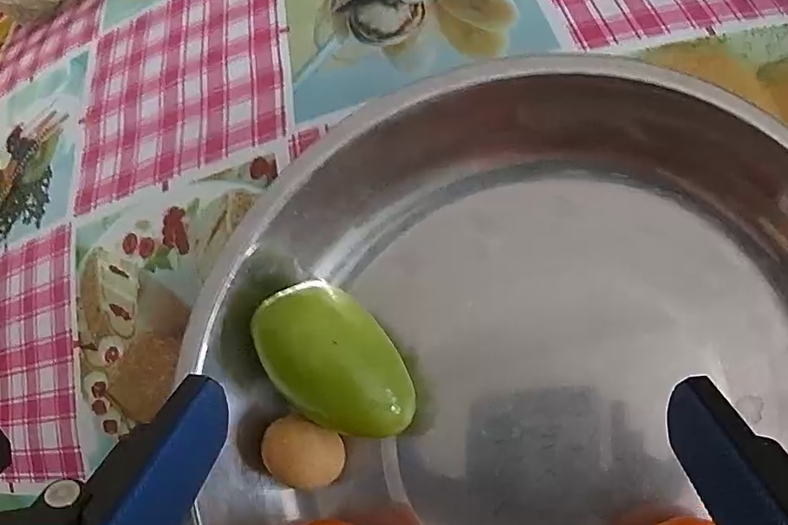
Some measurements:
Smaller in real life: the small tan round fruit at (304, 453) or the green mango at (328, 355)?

The small tan round fruit

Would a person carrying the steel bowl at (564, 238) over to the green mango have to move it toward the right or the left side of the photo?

Left

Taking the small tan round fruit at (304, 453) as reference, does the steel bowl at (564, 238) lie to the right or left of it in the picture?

Right

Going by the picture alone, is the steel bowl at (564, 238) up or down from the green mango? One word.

Up

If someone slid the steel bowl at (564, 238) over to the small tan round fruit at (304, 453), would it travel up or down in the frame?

Down

